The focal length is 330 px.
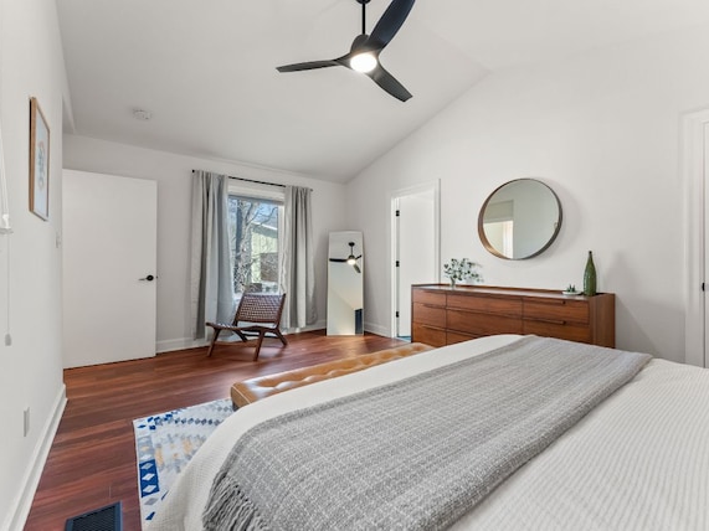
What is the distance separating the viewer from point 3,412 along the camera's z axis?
1.17m

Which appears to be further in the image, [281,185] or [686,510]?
[281,185]

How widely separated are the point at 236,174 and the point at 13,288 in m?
3.28

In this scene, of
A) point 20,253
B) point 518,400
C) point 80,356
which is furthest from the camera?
point 80,356

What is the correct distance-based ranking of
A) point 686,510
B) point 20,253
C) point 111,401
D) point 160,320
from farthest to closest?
point 160,320, point 111,401, point 20,253, point 686,510

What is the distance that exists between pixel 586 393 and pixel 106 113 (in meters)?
4.17

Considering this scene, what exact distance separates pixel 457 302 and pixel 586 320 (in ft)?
3.38

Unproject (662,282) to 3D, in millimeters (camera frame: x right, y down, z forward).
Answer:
(2296, 124, 2506)

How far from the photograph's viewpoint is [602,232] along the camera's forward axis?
2767mm

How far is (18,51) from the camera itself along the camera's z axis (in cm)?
137

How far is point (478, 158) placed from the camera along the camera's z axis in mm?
3585

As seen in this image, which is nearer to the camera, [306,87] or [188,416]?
[188,416]

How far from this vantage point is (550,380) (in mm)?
1223

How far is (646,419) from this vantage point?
3.10ft

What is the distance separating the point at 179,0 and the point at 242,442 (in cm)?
285

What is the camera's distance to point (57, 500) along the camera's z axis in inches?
57.8

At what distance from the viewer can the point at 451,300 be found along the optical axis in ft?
10.6

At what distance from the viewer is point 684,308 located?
2.41 metres

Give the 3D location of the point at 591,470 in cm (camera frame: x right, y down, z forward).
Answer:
(50, 43, 71)

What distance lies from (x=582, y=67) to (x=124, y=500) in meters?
4.28

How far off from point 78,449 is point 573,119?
4280mm

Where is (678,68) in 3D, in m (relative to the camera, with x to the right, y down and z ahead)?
(2.34, -1.42, 2.43)
